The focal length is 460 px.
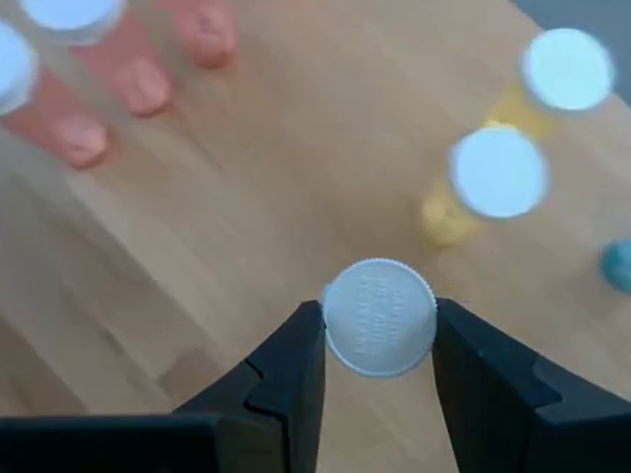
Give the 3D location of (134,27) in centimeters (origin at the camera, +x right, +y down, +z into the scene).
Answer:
(-6.0, -7.0, 15.5)

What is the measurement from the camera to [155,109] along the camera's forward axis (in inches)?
7.57

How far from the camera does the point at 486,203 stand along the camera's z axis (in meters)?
0.122

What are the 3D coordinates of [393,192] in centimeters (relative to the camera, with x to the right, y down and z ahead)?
(3.3, -1.8, 18.9)

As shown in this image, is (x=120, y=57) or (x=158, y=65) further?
(x=158, y=65)

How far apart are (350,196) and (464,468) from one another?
0.123 metres

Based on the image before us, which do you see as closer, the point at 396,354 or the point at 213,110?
the point at 396,354

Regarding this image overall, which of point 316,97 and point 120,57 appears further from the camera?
point 316,97

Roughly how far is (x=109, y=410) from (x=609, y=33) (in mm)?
1402

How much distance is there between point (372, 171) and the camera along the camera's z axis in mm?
191

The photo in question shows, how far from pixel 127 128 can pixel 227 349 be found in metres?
0.100

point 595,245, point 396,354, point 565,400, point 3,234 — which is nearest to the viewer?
point 565,400

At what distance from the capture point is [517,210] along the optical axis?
12.2 centimetres

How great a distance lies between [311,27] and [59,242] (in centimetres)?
24.2

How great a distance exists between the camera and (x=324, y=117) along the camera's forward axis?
0.195m

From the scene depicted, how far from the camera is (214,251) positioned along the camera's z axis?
18.4 cm

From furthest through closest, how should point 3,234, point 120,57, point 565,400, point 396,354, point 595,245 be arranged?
point 3,234 > point 595,245 > point 120,57 > point 396,354 > point 565,400

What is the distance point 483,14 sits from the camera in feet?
0.669

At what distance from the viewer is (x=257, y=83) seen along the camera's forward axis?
0.198 meters

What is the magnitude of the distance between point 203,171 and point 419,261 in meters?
0.096

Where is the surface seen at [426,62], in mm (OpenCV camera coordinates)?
(49, -77, 200)

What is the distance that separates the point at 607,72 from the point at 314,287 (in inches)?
4.82

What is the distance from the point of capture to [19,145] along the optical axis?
1.135 feet
